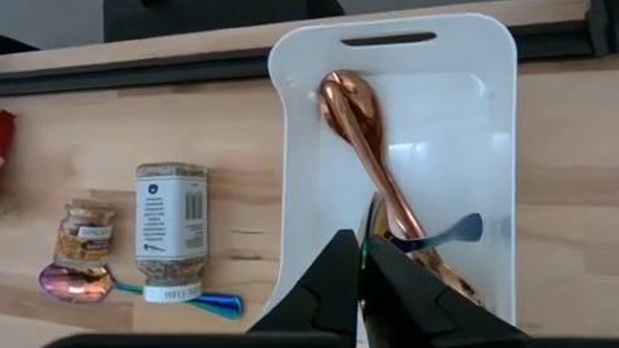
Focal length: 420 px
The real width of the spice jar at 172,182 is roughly 0.05 m.
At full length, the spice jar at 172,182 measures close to 0.11 m.
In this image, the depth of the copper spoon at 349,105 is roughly 0.30 m.
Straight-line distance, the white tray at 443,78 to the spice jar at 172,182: 0.21 m.
